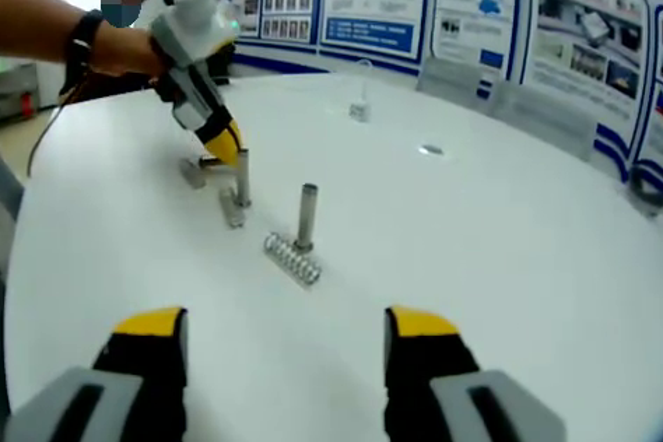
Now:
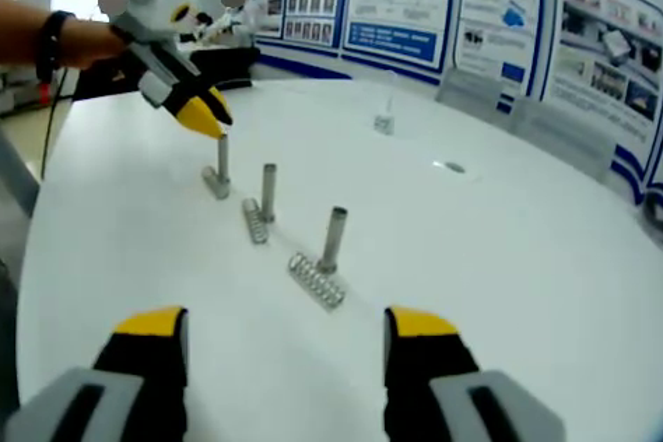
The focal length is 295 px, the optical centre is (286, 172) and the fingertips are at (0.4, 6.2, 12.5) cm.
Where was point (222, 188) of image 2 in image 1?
[199, 178]
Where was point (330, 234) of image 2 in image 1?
[303, 211]
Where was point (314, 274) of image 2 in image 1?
[290, 253]
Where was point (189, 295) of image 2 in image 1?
[182, 291]
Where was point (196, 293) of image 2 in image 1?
[187, 286]
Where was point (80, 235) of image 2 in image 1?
[66, 232]
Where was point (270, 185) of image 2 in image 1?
[244, 169]
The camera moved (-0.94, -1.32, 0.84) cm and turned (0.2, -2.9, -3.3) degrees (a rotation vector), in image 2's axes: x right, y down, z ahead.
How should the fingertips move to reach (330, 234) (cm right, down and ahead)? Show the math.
Match in image 1: (303, 211)
Lens distortion: small
Without the rotation = (303, 211) rotated by (-0.2, 2.9, 3.3) degrees = (316, 214)
Shift in y = 214 - 234 = -20 px
Pixels from centre = 214 - 172 = 42 px
Depth = (focal length * move down - pixels from centre * move ahead) / shift = (295 * (-1.32) - 42 * 0.84) / (-20) = (-389.4 - 35.28) / (-20) = -424.68 / (-20) = 21.2 cm
Right of the camera = (x - centre x) * depth / focal length = (330 - 286) * 21.2 / 295 = 3.2 cm
Down from the camera = (y - centre y) * depth / focal length = (234 - 172) * 21.2 / 295 = 4.5 cm
Offset = (right, down, depth) - fingertips = (3.2, 4.5, 21.2) - (0.4, 6.2, 12.5) = (2.8, -1.7, 8.7) cm
Between the fingers? no
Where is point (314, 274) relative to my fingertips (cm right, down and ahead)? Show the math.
Match in image 1: (290, 253)
Lens distortion: too large to triangulate
Depth: about 21.1 cm
Right of the camera: about 2.0 cm
Down from the camera: about 7.7 cm
Offset = (right, down, depth) - fingertips = (2.0, 7.7, 21.1) - (0.4, 6.2, 12.5) = (1.6, 1.5, 8.6) cm
Between the fingers? no
